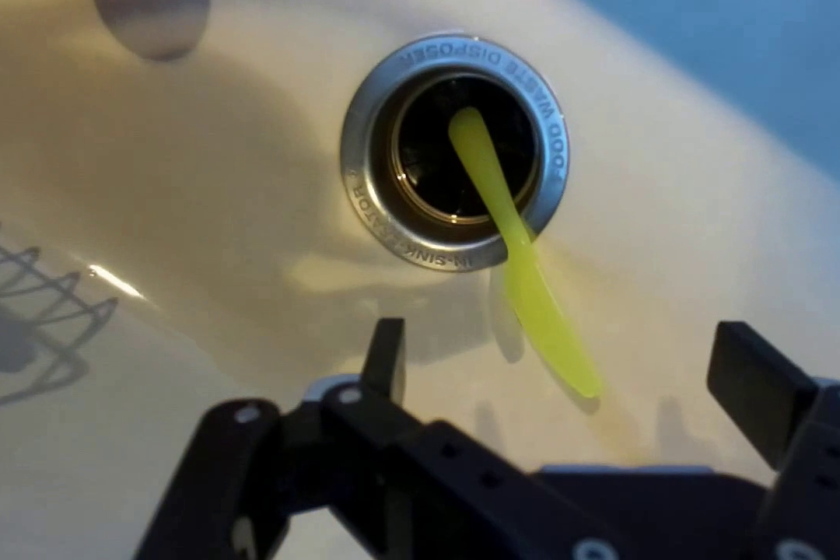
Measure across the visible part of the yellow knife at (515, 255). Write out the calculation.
Real span: about 17.0 cm
Edges: (453, 117), (586, 410)
Apparent span = sqrt((586 - 453)^2 + (410 - 117)^2) = 322 px
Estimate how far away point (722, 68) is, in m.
0.25
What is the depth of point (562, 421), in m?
0.32
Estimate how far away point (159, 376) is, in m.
0.30
